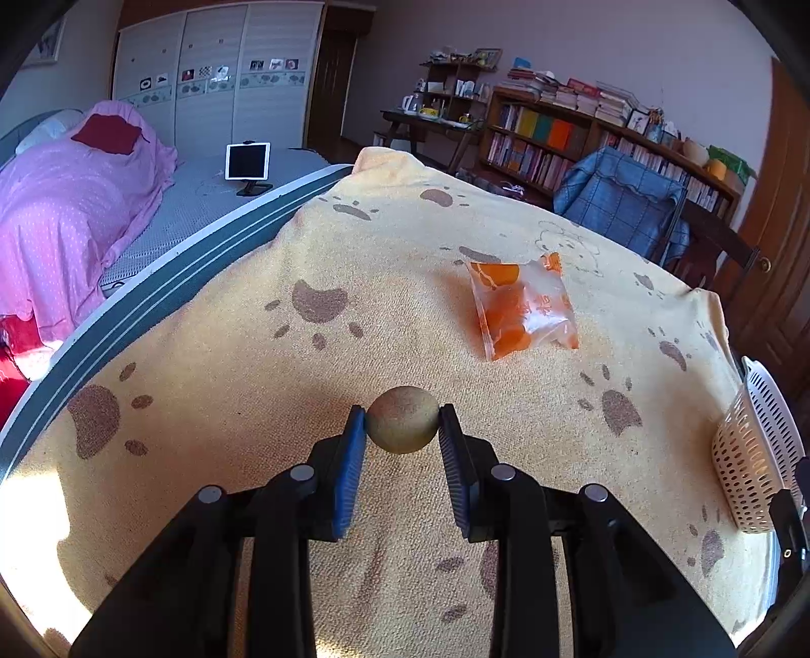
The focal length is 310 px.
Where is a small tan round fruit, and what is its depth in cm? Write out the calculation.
Location: (403, 419)
Edge pixels: (401, 386), (401, 453)
Size in the image = 453 - 386 = 67 px
Real size ≈ 2.6 cm
Depth = focal length × real size / size in the image = 310 × 2.6 / 67 = 12.0 cm
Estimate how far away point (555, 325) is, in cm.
19.2
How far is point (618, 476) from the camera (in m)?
0.149
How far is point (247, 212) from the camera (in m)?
0.316
